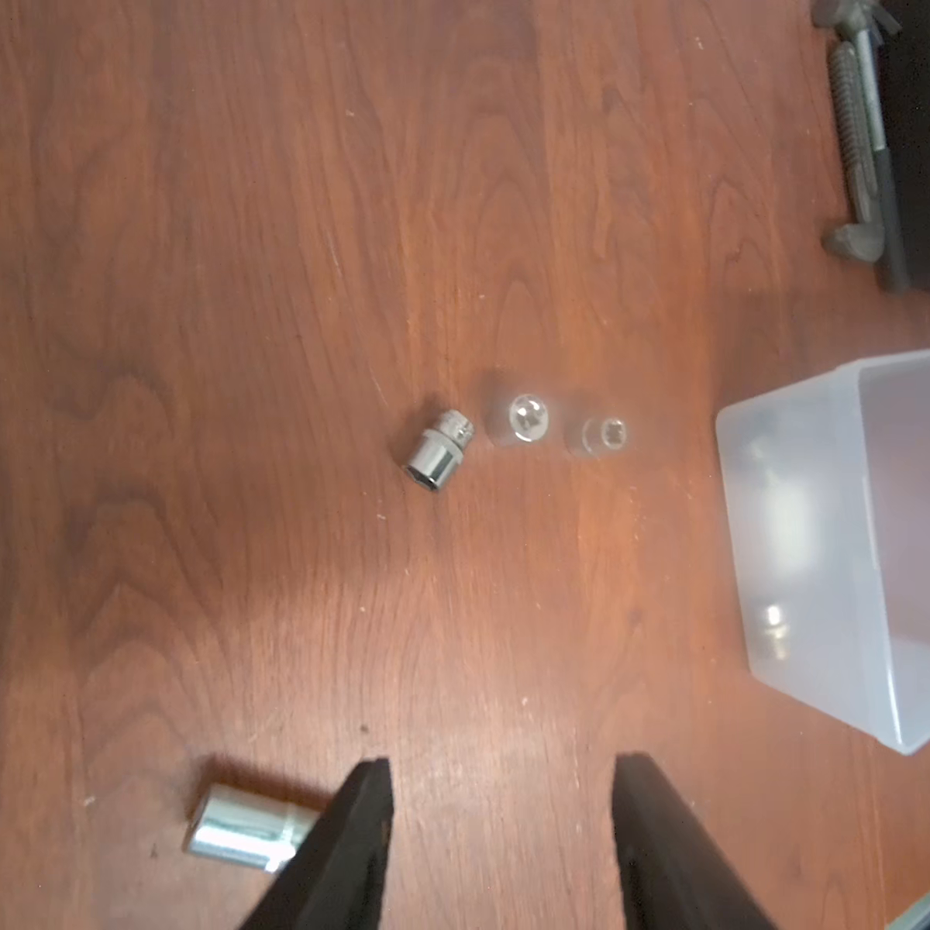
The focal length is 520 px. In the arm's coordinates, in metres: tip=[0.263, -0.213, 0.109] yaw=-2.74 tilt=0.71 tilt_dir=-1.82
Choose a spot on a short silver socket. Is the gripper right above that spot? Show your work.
Short silver socket: pixel (521, 418)
Where the gripper would land: (377, 652)
Gap right in the picture ~ 0.049 m
Gap up in the picture ~ 0.079 m
Picture right, in the arm's axes = (cos(yaw), sin(yaw)) = (cos(-2.74), sin(-2.74)) = (-0.920, -0.391)
Picture up, in the arm's axes = (-sin(yaw), cos(yaw)) = (0.391, -0.920)
Move = gap right * picture right + gap up * picture up = 0.049 * (-0.920, -0.391) + 0.079 * (0.391, -0.920) = (-0.014, -0.092) m
New position = tip + move = (0.263, -0.213) + (-0.014, -0.092) = (0.249, -0.305) m
Distance to move = sqrt((-0.014)**2 + (-0.092)**2) = 0.093 m
Lined up (within 0.02 m)? 0.093 >= 0.02, so no
